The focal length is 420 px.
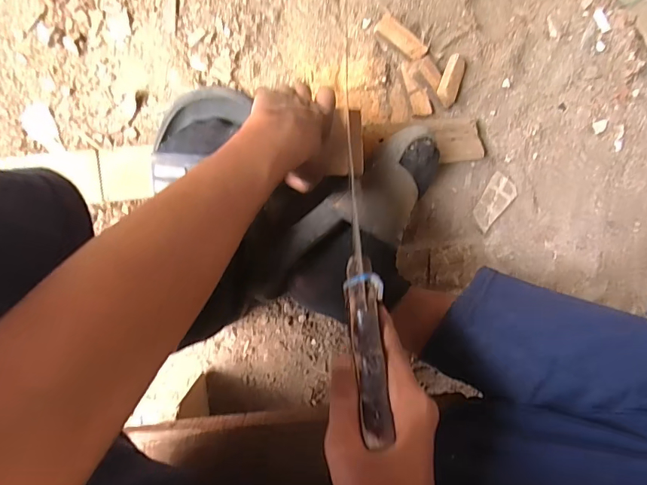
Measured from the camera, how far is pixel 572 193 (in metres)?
0.579

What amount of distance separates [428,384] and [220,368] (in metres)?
0.263

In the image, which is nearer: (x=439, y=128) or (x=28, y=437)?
(x=28, y=437)

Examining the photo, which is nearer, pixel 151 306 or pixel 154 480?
pixel 151 306

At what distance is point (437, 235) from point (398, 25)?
27.2cm

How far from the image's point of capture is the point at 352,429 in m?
0.255

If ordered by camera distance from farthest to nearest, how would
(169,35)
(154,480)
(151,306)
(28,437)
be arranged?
1. (169,35)
2. (154,480)
3. (151,306)
4. (28,437)

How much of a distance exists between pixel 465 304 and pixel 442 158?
20.7 cm

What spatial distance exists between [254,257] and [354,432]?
0.944 feet

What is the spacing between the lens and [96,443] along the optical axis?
17.5 centimetres

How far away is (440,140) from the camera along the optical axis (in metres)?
0.526

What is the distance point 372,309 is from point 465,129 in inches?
12.69

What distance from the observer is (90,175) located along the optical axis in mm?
504

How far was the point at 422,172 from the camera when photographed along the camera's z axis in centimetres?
45.9

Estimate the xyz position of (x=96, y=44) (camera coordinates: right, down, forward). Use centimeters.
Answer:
(-26.6, -23.4, 53.4)

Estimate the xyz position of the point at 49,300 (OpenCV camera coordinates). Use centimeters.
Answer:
(-10.4, 2.2, 17.5)

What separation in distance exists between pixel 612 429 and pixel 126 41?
0.633 m

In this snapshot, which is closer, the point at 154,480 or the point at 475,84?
the point at 154,480

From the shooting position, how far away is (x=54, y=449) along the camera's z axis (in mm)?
155

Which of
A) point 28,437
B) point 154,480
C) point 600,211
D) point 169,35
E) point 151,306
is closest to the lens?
point 28,437

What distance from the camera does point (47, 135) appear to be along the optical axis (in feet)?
1.783

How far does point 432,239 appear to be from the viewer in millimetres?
557

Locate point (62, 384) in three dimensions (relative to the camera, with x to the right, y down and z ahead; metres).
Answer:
(-0.093, 0.051, 0.163)
